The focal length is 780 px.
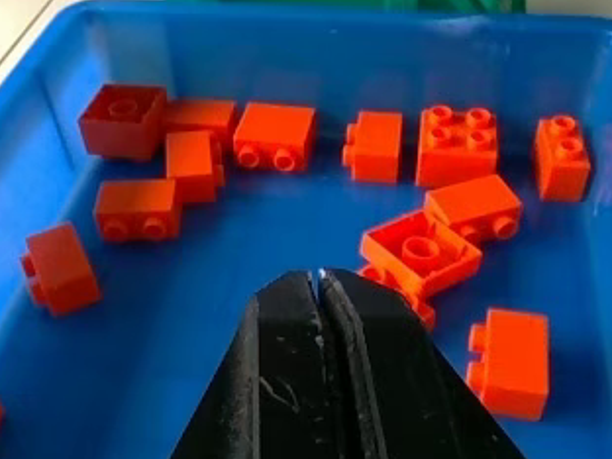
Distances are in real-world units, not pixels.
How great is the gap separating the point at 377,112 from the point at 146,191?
0.333 ft

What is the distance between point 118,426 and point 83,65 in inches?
6.19

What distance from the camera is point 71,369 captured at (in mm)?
246

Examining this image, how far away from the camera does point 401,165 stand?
312 mm

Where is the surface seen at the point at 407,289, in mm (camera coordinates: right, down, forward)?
(32, 19, 251)

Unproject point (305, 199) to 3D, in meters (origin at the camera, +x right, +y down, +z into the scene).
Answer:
(-0.001, -0.011, 0.302)

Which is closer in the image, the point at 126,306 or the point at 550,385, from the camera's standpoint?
the point at 550,385

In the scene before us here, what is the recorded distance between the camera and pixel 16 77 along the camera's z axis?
0.276 m

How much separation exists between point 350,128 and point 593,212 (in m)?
0.097

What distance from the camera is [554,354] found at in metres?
0.243

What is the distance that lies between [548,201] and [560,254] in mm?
27

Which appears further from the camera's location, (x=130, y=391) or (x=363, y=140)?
(x=363, y=140)

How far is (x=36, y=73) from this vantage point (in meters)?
0.282

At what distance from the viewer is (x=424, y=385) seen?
0.071m

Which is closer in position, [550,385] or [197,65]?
[550,385]

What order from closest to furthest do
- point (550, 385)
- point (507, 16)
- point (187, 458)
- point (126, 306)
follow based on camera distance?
point (187, 458), point (550, 385), point (126, 306), point (507, 16)

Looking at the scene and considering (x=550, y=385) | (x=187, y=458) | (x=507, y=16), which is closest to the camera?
(x=187, y=458)

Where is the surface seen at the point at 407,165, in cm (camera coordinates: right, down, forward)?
(3.9, -2.5, 31.2)

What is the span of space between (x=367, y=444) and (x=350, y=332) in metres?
0.015

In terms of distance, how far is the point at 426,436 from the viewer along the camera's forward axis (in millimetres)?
65

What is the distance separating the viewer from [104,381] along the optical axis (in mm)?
242

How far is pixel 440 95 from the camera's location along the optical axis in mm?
313
